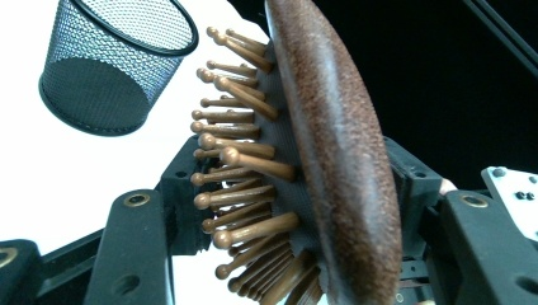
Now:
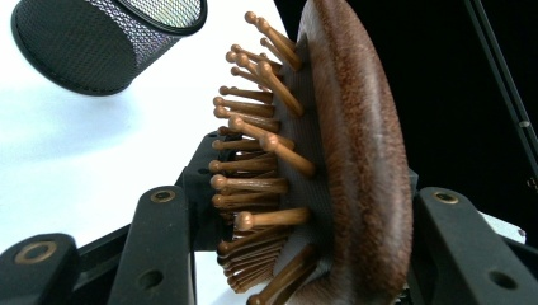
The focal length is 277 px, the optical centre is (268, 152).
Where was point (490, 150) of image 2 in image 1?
[519, 110]
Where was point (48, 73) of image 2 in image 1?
[75, 123]
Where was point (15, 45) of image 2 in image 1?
[46, 108]
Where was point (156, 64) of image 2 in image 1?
[166, 100]
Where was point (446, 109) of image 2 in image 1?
[458, 83]
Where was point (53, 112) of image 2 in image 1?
[85, 157]
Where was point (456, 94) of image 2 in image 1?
[463, 65]
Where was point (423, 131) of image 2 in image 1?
[441, 110]
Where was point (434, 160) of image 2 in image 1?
[463, 136]
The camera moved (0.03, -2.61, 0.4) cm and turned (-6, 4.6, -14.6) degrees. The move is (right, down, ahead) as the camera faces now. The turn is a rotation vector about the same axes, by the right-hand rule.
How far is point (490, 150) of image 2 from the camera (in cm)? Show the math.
Match in image 1: (519, 110)
Lens distortion: small
With the camera's turn undone = (519, 110) rotated by (6, -4.6, 14.6) degrees = (489, 143)
Parallax in y = 143 − 150 = -7 px, too small to triangulate
Depth by eye ≈ 98.0 cm
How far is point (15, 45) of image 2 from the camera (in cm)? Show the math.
Match in image 1: (46, 108)
Lens distortion: small
With the camera's turn undone = (46, 108) rotated by (6, -4.6, 14.6) degrees = (23, 9)
Parallax in y = 9 − 45 = -36 px
Pixels from centre = 9 − 152 = -143 px
Depth = (focal length × move down − pixels from centre × move ahead) / parallax = (277 × (-2.61) − (-143) × 0.4) / (-36) = (-722.97 − (-57.2)) / (-36) = -665.77 / (-36) = 18.5 cm
